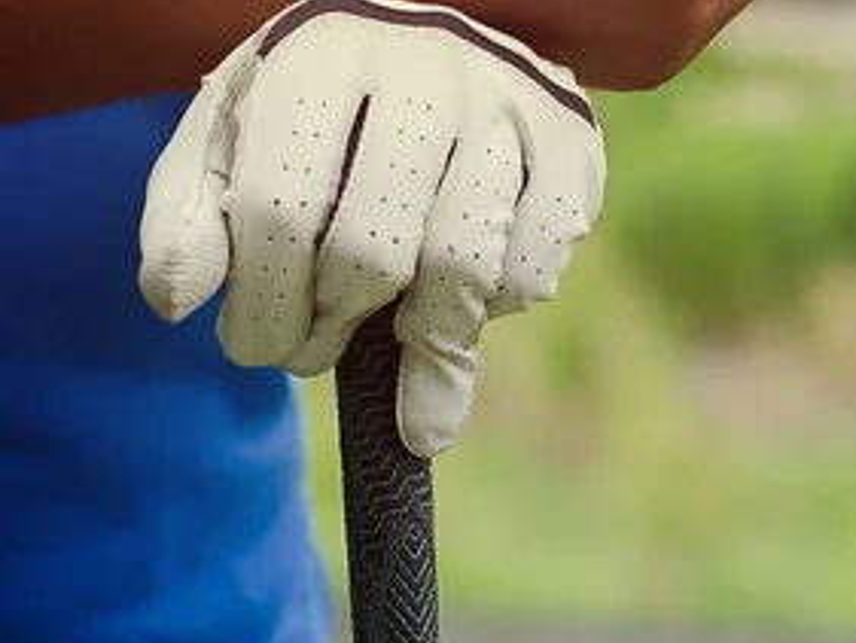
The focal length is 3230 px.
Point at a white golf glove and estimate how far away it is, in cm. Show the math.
Pixel: (373, 193)
Endpoints: (147, 242), (598, 144)
Size in pixels = √((598 - 147)² + (242 - 144)²) = 462 px
True size ≈ 10.9 cm
Distance = focal length × true size / size in pixels = 3230 × 10.9 / 462 = 76.2 cm
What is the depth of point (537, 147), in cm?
77.6
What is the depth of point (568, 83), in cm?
79.0
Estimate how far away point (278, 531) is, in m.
1.018
